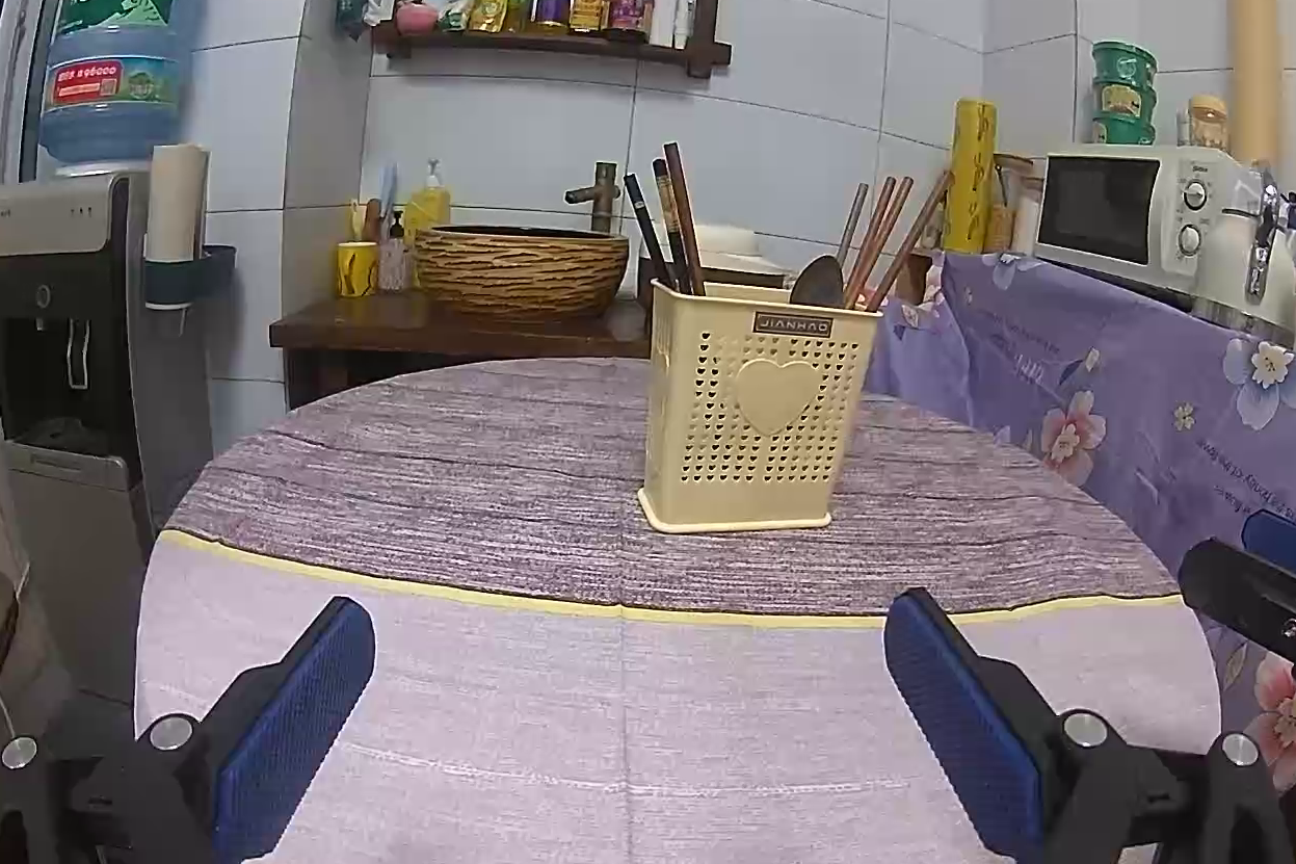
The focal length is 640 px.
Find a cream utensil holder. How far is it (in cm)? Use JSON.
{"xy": [760, 419], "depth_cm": 39.3}
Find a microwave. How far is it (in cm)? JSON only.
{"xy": [1133, 212], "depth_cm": 78.5}
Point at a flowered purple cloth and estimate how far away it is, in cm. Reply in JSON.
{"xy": [1147, 403], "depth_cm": 66.6}
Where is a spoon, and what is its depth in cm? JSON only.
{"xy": [814, 281], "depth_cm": 42.2}
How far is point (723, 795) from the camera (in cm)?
21.1
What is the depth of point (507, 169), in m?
1.290
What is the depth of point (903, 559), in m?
0.392
